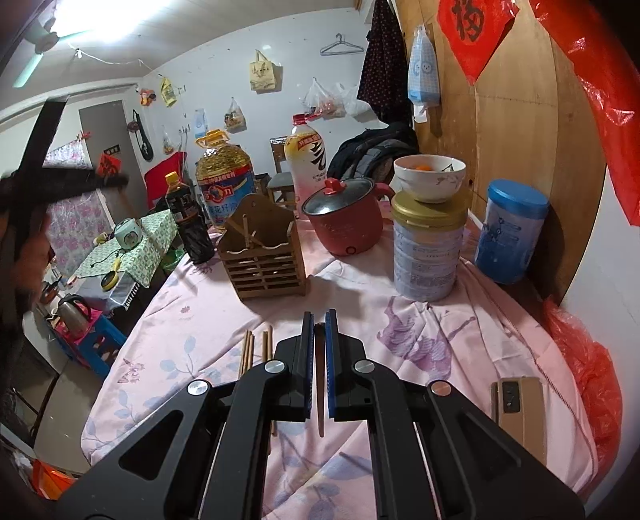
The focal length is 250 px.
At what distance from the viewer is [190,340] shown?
0.417 m

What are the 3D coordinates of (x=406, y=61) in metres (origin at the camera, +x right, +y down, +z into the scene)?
(0.432, -0.980, 0.894)

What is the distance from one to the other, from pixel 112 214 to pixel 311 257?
278.8 centimetres

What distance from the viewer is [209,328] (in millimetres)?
440

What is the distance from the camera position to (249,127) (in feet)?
7.637

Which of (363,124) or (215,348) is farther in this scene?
(363,124)

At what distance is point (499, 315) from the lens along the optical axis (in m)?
0.327

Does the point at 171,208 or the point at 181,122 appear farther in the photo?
the point at 181,122

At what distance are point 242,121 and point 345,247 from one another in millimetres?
2421

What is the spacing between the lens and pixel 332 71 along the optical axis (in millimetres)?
1943

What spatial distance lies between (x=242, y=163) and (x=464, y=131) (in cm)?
68.1

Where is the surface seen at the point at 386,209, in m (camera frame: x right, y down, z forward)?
(0.178, -0.126, 0.647)

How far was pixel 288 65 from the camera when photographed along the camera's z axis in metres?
1.922

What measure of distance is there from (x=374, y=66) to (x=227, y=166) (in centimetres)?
98.3

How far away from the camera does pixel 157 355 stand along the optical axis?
38.6cm

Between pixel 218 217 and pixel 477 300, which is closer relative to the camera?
pixel 477 300

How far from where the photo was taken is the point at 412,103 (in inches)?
41.13
